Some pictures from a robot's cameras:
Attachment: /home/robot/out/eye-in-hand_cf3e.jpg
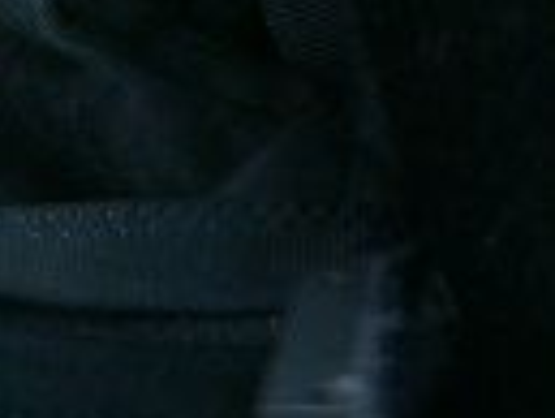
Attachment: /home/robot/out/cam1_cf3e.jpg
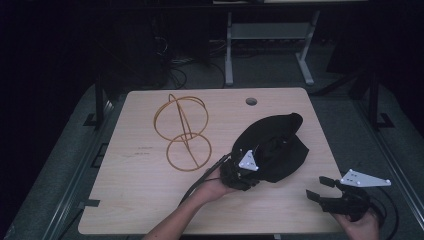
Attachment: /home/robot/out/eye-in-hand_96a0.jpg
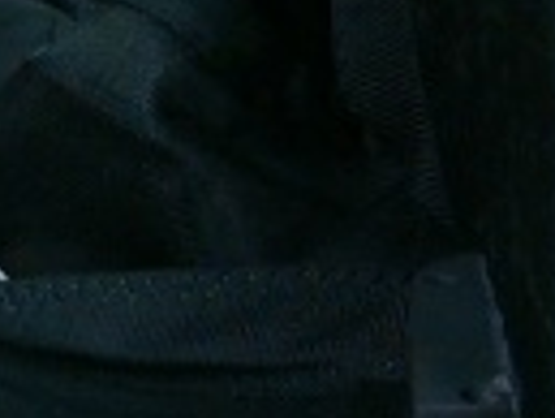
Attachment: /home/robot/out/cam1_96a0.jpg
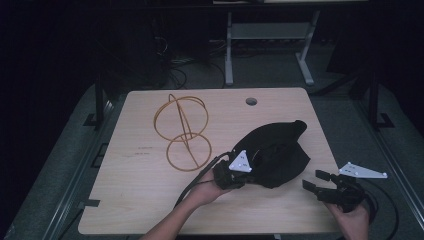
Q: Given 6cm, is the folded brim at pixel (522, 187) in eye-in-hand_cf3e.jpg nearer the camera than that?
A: nope
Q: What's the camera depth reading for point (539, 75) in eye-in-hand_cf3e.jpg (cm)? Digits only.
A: 7.0
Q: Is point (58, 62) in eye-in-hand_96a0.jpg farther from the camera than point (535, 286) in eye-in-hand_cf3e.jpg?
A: yep
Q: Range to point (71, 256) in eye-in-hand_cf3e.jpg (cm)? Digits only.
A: 16.1
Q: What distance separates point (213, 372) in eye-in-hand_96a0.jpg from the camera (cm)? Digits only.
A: 17.7
